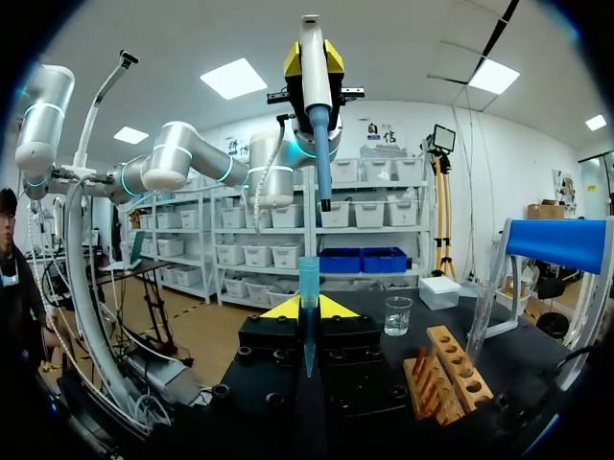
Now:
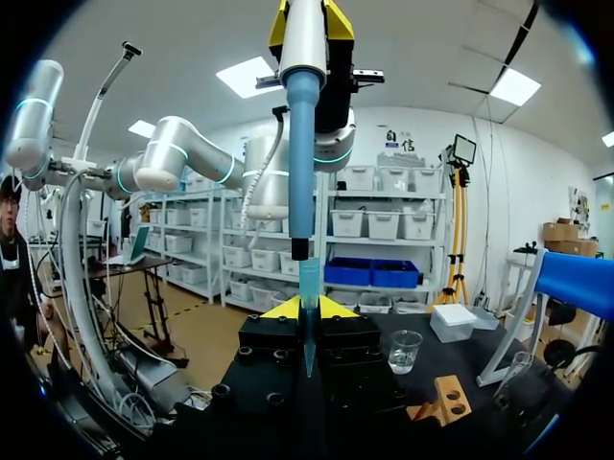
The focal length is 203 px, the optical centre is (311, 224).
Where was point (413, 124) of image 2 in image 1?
[393, 116]
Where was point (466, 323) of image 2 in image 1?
[452, 291]
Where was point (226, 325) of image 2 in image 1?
[226, 324]
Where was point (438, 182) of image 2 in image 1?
[420, 170]
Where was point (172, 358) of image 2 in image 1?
[177, 358]
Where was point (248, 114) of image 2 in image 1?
[231, 115]
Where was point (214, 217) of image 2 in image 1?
[205, 217]
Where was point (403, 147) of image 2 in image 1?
[385, 138]
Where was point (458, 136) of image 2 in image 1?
[437, 126]
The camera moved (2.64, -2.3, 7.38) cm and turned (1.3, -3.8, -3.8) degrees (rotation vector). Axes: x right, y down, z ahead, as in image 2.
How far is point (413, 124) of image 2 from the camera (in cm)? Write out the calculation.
Match in image 1: (393, 116)
Lens distortion: too large to triangulate
Depth ≈ 209.9 cm
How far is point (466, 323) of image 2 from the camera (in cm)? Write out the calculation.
Match in image 1: (452, 291)
Lens distortion: too large to triangulate
Depth ≈ 36.4 cm
